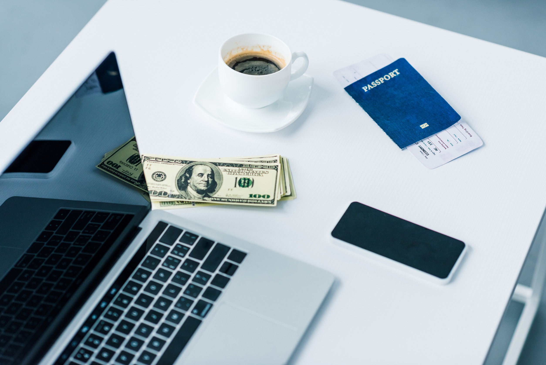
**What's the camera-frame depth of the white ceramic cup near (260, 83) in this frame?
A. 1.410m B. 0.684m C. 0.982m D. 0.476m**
B

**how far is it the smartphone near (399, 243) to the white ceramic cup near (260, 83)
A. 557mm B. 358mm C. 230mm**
C

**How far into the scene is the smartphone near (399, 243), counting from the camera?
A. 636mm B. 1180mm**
A

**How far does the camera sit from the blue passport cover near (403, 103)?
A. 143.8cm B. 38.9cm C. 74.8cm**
C

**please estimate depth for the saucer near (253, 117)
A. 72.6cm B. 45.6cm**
A

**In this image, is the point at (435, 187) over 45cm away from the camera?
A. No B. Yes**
B

